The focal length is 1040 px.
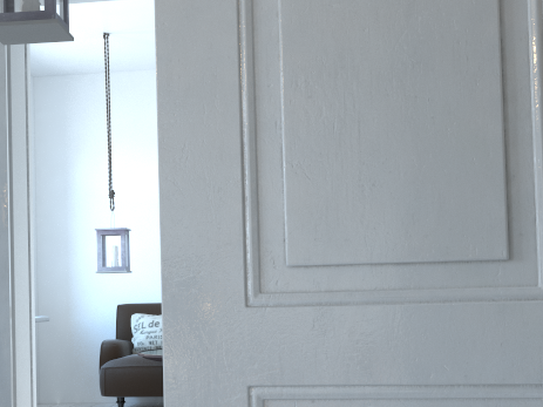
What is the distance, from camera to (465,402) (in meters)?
1.46

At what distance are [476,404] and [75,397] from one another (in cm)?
756

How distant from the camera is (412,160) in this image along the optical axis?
1481 mm

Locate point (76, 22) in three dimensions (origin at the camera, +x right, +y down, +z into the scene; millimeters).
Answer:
(-1358, -1261, 7219)

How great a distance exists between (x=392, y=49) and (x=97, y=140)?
7492mm

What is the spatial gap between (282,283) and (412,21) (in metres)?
0.41

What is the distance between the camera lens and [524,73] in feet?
4.88

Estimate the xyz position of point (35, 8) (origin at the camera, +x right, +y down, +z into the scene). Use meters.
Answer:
(-0.70, -0.58, 3.05)

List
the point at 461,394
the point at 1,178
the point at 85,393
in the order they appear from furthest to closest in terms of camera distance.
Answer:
the point at 85,393 → the point at 1,178 → the point at 461,394

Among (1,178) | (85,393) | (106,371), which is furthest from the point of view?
(85,393)

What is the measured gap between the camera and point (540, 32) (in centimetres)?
148

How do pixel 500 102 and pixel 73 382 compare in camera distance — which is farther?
pixel 73 382

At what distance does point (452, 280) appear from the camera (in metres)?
1.47

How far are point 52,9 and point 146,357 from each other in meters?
4.27

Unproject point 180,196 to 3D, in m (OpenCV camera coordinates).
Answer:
(-0.13, -0.01, 1.50)

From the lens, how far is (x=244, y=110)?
4.95 feet

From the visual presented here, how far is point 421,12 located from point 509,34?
0.41 ft

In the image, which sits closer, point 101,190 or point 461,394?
point 461,394

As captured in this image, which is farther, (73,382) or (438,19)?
(73,382)

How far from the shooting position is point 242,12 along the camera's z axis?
1521mm

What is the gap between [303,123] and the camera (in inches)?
59.0

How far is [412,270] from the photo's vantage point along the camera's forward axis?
1.48m

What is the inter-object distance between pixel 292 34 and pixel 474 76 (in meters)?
0.26
